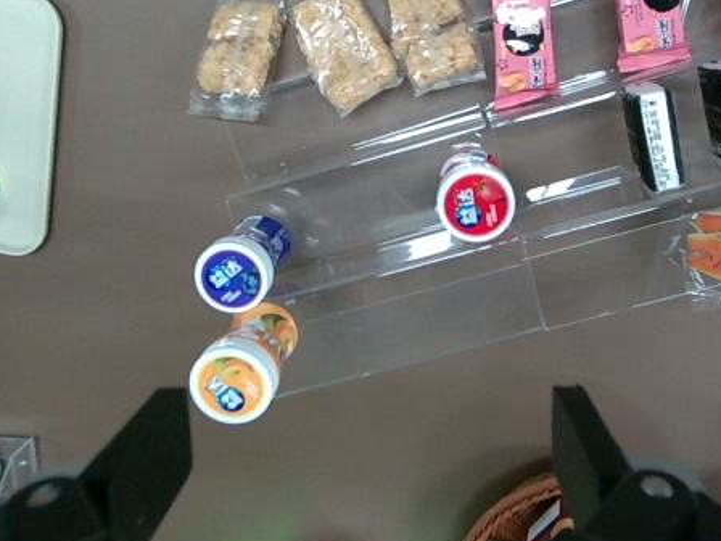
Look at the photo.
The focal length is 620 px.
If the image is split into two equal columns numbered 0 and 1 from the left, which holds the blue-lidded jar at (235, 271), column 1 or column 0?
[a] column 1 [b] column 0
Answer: b
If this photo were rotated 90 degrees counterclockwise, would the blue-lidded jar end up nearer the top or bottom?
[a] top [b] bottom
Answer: b
